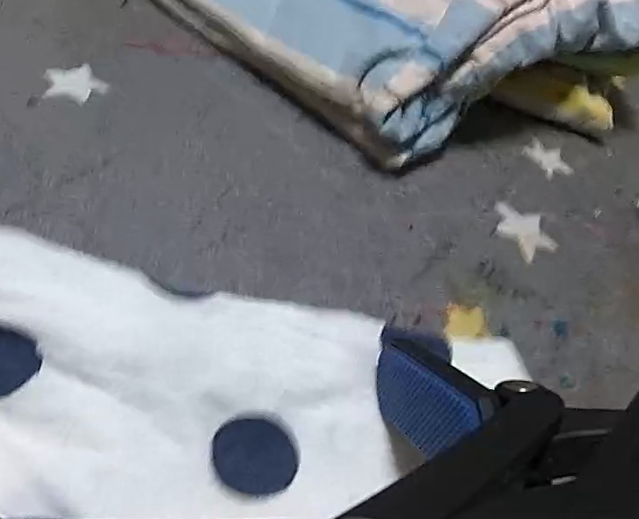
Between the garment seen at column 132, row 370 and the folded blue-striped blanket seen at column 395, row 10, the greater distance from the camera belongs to the folded blue-striped blanket.
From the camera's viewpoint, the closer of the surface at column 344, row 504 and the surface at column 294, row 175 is the surface at column 344, row 504.
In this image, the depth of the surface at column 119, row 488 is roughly 0.12 m.
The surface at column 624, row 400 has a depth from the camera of 0.20 m.
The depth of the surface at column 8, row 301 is 0.13 m.
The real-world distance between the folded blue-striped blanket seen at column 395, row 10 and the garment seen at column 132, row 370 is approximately 0.19 m.
